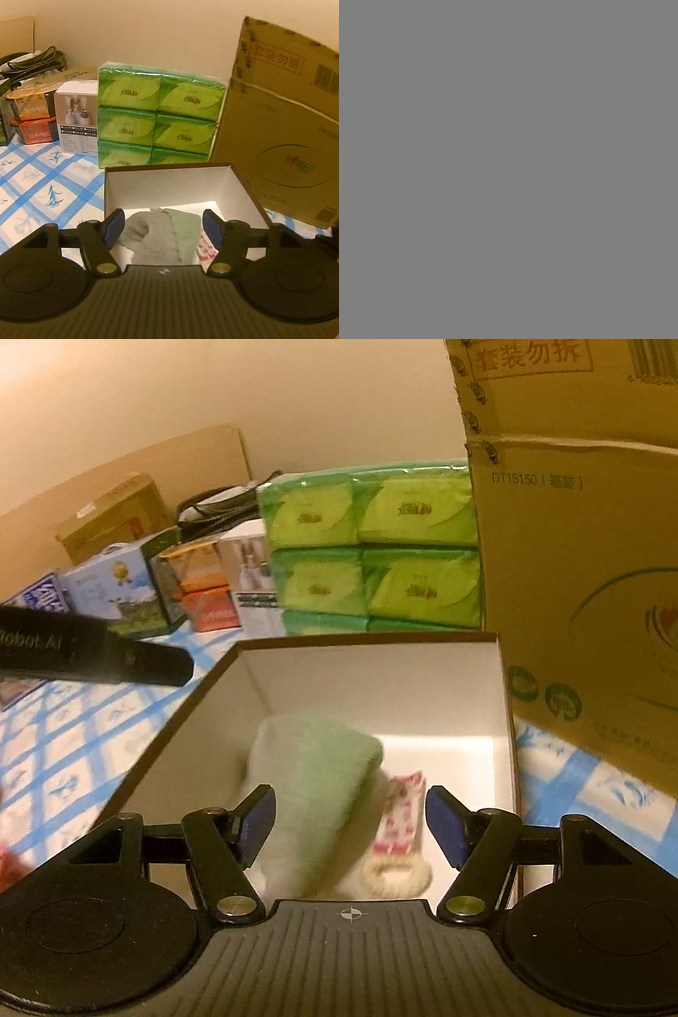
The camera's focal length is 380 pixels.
How much distance separates the camera from the towel at [314, 783]?
A) 16 inches
B) 11 inches
Answer:
B)
So how far away from us is pixel [641, 459] in this picture?
A) 12 inches
B) 42 inches
C) 6 inches
D) 22 inches
Answer:
C)
Straight-line distance, pixel [641, 459] to the pink-and-white printed sock at [401, 824]?
A) 12 inches
B) 7 inches
Answer:
A)
what depth is the pink-and-white printed sock at [401, 824] at
A) 2 inches
B) 24 inches
C) 11 inches
D) 5 inches
Answer:
C)
please estimate depth for pixel [200, 855]
A) 7 inches
B) 3 inches
C) 2 inches
D) 4 inches
Answer:
B)
Which is further off, pixel [199, 569] or pixel [444, 461]?
A) pixel [444, 461]
B) pixel [199, 569]
Answer:
B)
Need the farther of pixel [331, 695] and pixel [304, 462] from the camera.
A) pixel [331, 695]
B) pixel [304, 462]
Answer:
B)
camera to pixel [279, 575] distance pls
A) 10 inches
B) 19 inches
Answer:
B)
